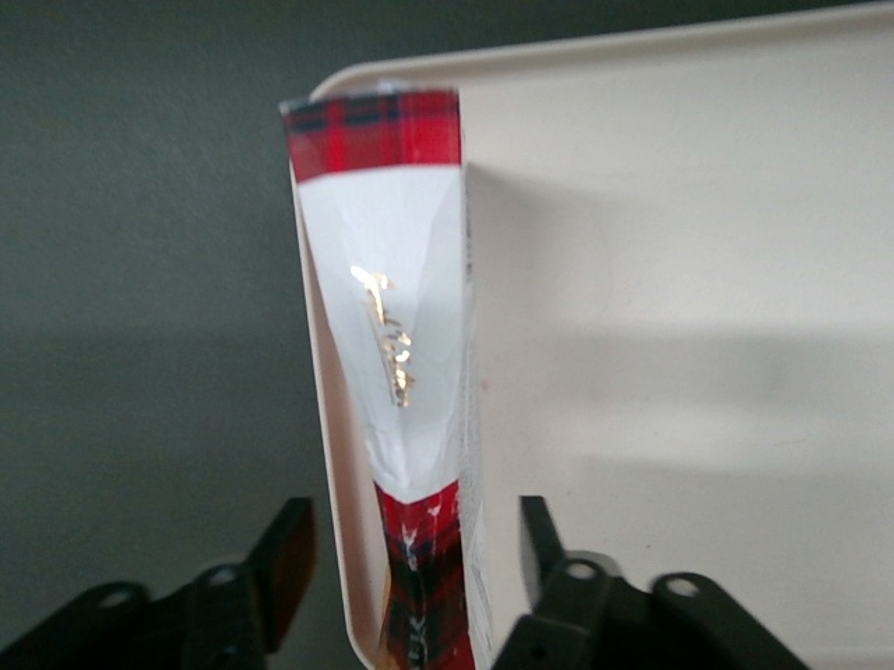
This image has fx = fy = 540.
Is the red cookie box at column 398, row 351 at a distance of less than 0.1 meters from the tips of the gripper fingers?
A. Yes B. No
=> A
